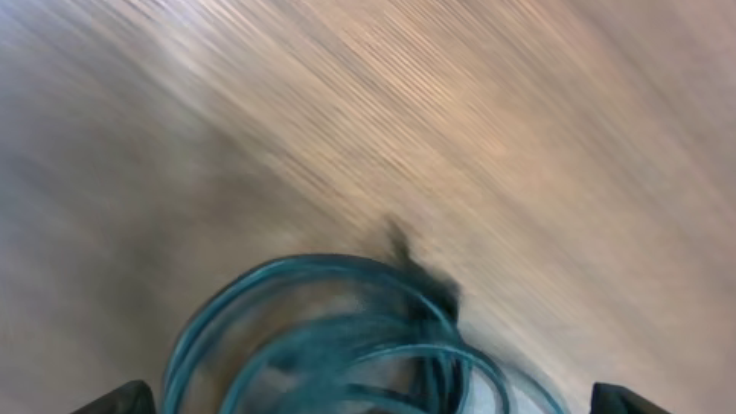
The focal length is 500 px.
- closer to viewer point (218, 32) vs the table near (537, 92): point (218, 32)
